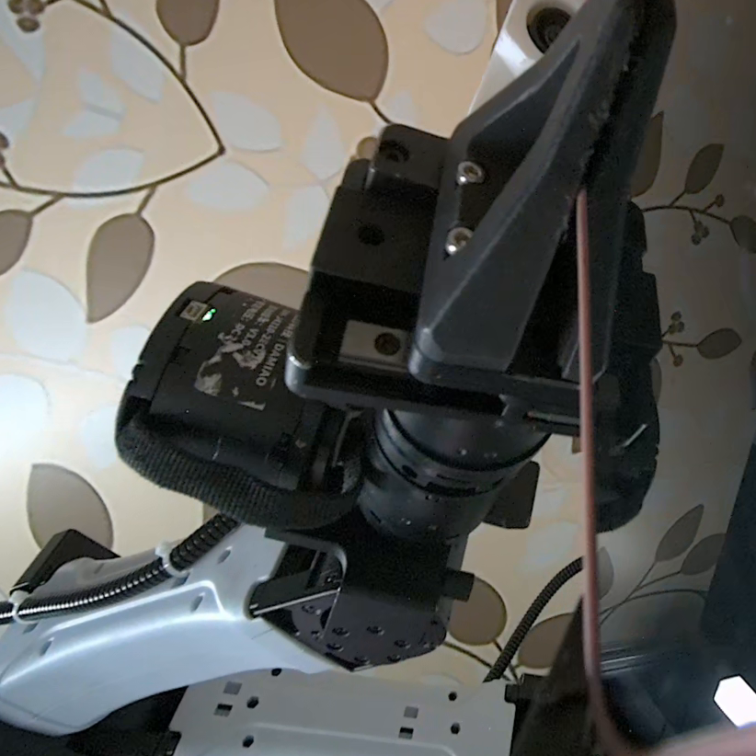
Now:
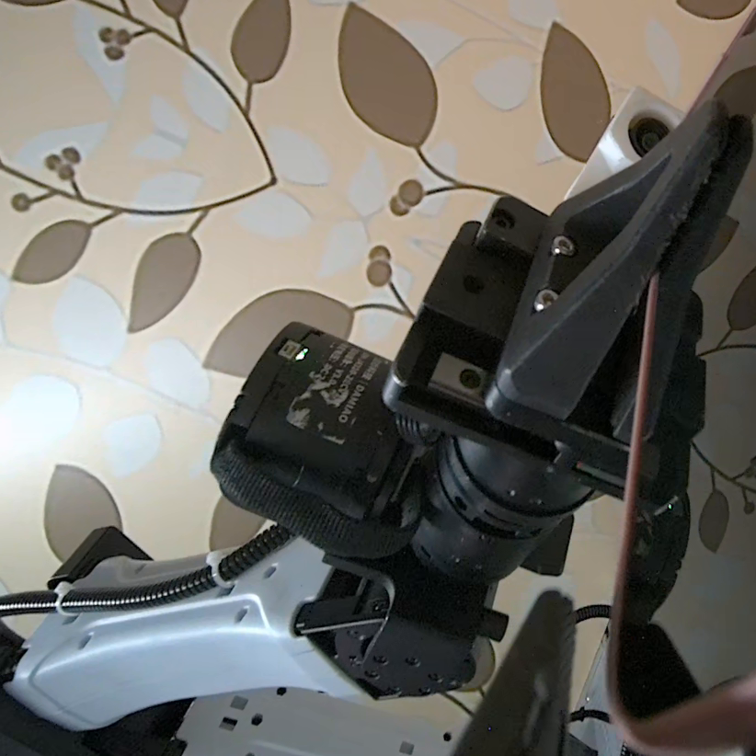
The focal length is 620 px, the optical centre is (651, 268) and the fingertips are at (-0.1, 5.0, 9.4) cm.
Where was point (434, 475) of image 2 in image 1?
[371, 438]
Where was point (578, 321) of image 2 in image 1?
[500, 258]
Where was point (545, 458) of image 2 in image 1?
[492, 413]
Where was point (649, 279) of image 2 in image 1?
[575, 196]
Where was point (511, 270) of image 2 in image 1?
[417, 212]
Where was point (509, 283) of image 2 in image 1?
[417, 227]
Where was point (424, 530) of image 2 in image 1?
[369, 493]
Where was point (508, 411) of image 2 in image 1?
[437, 374]
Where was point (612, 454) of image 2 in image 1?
[564, 396]
